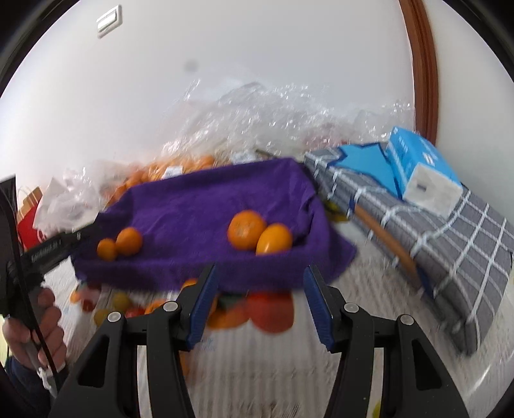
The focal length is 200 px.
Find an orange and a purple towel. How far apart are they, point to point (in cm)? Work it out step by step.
Orange: at (245, 230), depth ≈ 19.7 cm
Purple towel: at (182, 215), depth ≈ 28.6 cm
Gap across the image ≈ 10.5 cm
Depth gap = 28.6 - 19.7 = 8.9 cm
Total distance = √(gap across the image² + depth gap²) = √(10.5² + 8.9²) = 13.8 cm
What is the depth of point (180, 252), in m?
0.226
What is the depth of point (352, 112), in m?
0.379
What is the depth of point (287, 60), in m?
0.332
